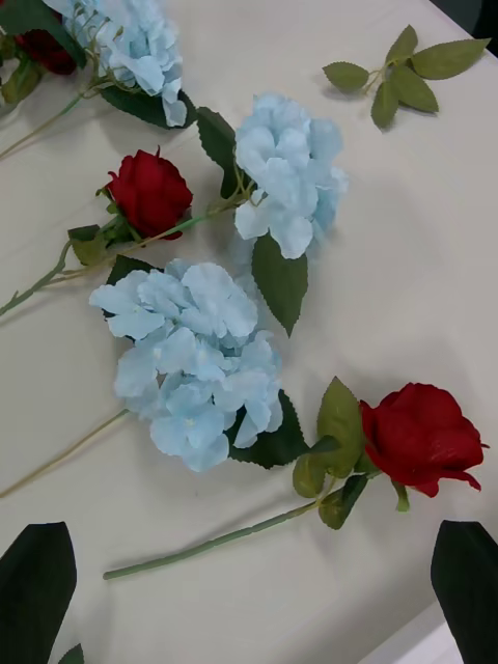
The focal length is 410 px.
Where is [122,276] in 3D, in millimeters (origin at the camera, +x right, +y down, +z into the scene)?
(-107, -50, 361)

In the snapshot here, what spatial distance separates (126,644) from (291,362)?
261mm

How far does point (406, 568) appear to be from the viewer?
0.992 feet

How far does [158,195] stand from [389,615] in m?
0.38

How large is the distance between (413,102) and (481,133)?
0.07 meters

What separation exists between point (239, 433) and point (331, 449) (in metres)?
0.07

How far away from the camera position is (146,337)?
11.43 inches

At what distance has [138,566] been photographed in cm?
33.0

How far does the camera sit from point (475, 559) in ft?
0.28

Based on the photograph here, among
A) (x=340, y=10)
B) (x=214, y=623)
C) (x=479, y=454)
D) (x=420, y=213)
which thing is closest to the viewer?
(x=479, y=454)

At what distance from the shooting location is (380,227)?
0.37 metres

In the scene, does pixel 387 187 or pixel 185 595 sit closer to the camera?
pixel 185 595

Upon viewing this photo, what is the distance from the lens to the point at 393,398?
30.6 cm

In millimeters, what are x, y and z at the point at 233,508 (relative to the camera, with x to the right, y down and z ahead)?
(-8, 143, 332)

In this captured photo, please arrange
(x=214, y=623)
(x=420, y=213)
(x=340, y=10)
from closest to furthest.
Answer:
(x=214, y=623) → (x=420, y=213) → (x=340, y=10)

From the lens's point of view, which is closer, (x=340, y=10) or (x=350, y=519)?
(x=350, y=519)

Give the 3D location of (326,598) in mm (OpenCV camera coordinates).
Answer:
(62, 200, 305)

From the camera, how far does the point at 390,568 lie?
304 millimetres

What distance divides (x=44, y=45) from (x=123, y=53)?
0.12 meters

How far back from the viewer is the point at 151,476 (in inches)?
13.71

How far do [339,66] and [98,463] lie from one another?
1.465 ft

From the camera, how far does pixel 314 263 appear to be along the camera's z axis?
1.231ft

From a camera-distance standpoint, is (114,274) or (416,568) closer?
(416,568)
